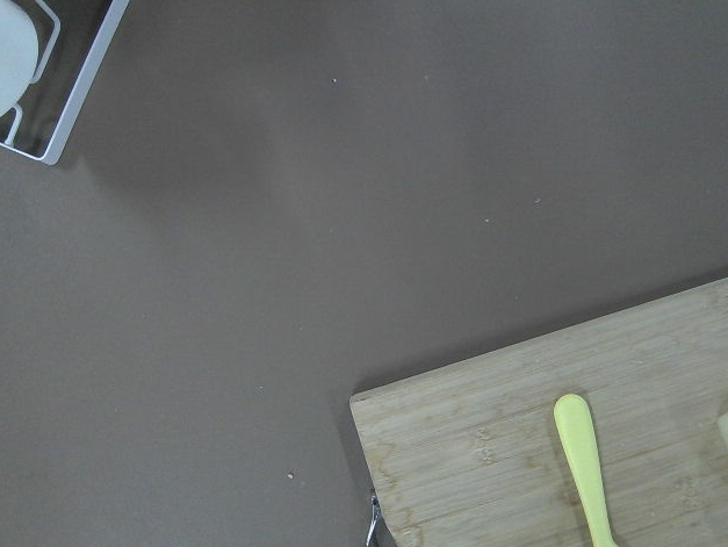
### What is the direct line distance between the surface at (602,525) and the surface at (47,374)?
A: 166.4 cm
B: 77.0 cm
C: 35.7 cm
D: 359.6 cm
C: 35.7 cm

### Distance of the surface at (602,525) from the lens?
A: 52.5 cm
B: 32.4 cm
B: 32.4 cm

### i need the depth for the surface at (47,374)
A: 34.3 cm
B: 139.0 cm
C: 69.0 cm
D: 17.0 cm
A: 34.3 cm

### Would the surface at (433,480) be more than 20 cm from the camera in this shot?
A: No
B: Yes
B: Yes

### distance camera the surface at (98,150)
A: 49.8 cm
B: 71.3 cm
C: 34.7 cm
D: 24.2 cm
C: 34.7 cm

